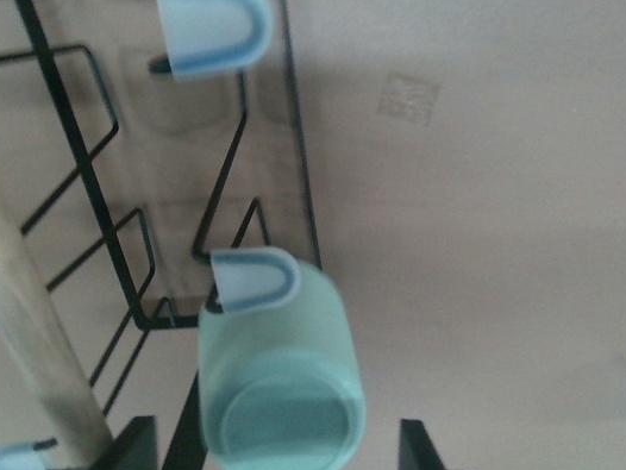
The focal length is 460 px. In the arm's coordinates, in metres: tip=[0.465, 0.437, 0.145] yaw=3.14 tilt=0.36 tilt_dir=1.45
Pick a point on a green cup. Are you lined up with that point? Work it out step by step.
Green cup: at (280, 389)
Where the gripper would land: (286, 396)
Error right in the image ~ -0.002 m
Error up in the image ~ 0.003 m
Image right, in the arm's axes = (cos(yaw), sin(yaw)) = (cos(3.14), sin(3.14)) = (-1.000, 0.002)
Image up, in the arm's axes = (-sin(yaw), cos(yaw)) = (-0.002, -1.000)
Move = error right * image right + error up * image up = -0.002 * (-1.000, 0.002) + 0.003 * (-0.002, -1.000) = (0.002, -0.003) m
Goal = tip + move = (0.465, 0.437) + (0.002, -0.003) = (0.467, 0.434) m
Length of the move = sqrt(0.002**2 + (-0.003)**2) = 0.004 m
Lined up (within 0.02 m)? 0.004 < 0.02, so yes
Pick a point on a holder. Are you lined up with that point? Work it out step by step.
Holder: at (108, 233)
Where the gripper would land: (286, 396)
Error right in the image ~ -0.121 m
Error up in the image ~ 0.016 m
Image right, in the arm's axes = (cos(yaw), sin(yaw)) = (cos(3.14), sin(3.14)) = (-1.000, 0.002)
Image up, in the arm's axes = (-sin(yaw), cos(yaw)) = (-0.002, -1.000)
Move = error right * image right + error up * image up = -0.121 * (-1.000, 0.002) + 0.016 * (-0.002, -1.000) = (0.121, -0.016) m
Goal = tip + move = (0.465, 0.437) + (0.121, -0.016) = (0.586, 0.421) m
Length of the move = sqrt(0.121**2 + (-0.016)**2) = 0.122 m
Lined up (within 0.02 m)? 0.122 >= 0.02, so no
